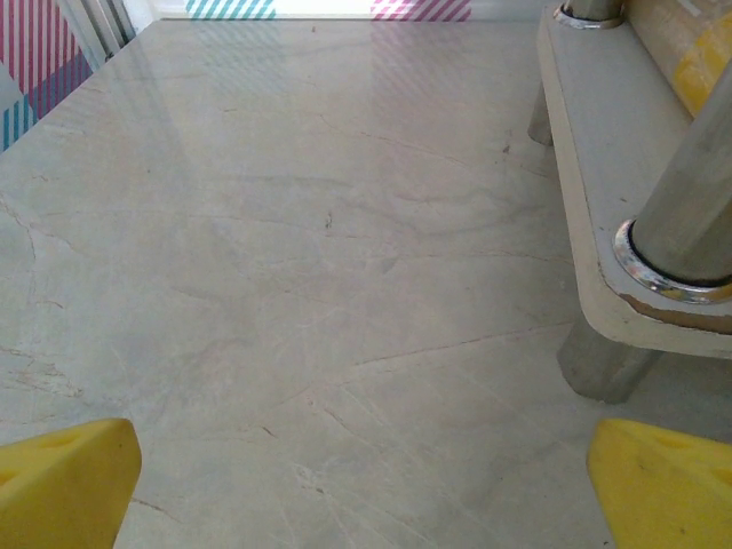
distance the spot at (92, 230) and the spot at (668, 100)
(in millimetres)

265 mm

In terms of distance to the camera, which is greater: the spot at (185, 241) or the spot at (668, 100)?

The spot at (185, 241)

closest to cam between the spot at (444, 392) and the spot at (659, 233)?

The spot at (659, 233)

What's the camera depth reading for the spot at (645, 50)? (in millimetres)

189 mm

How big is the depth gap between the spot at (92, 230) and the spot at (57, 411)? (in millimetres)

65 mm

